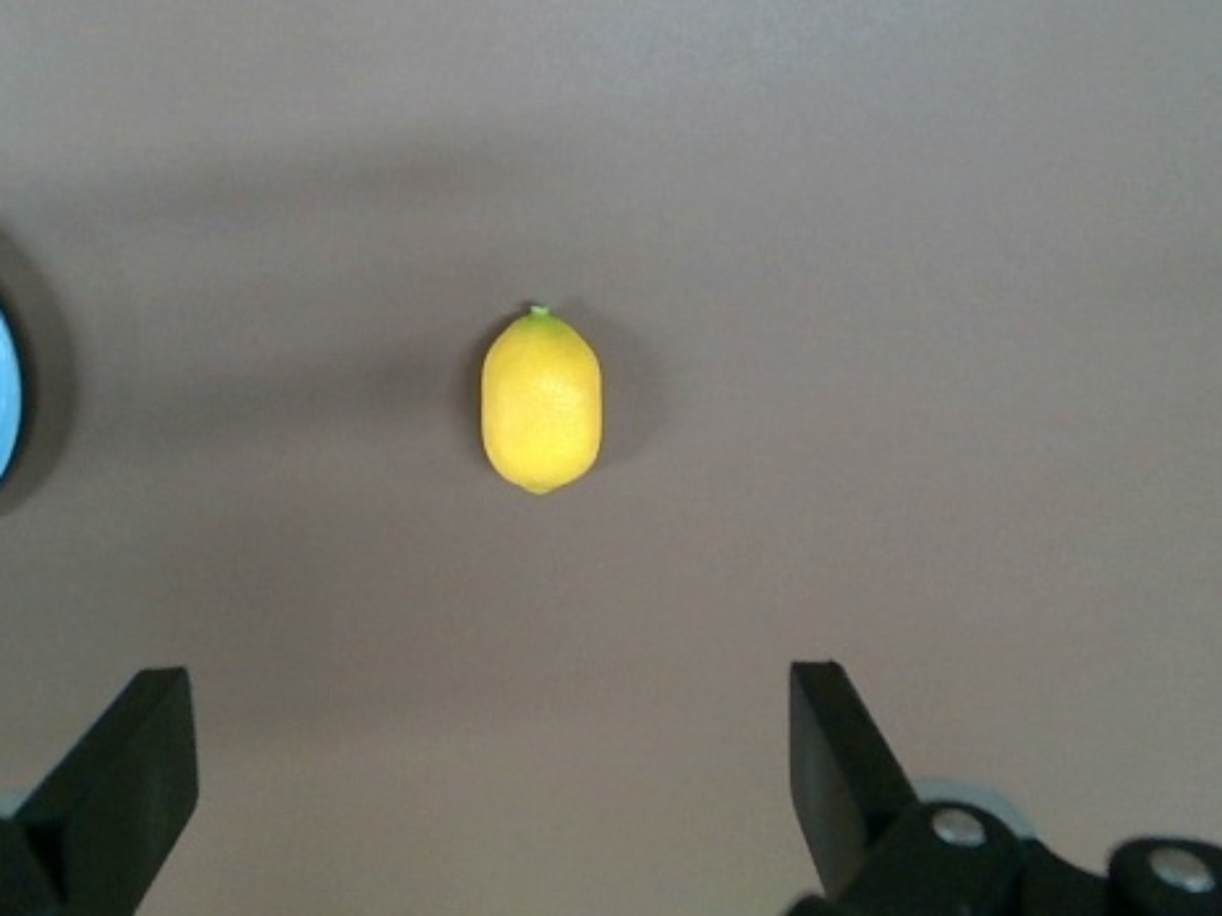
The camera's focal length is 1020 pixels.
The lemon is approximately 6 cm in width.
Along its longest axis, the lemon measures 9 cm.
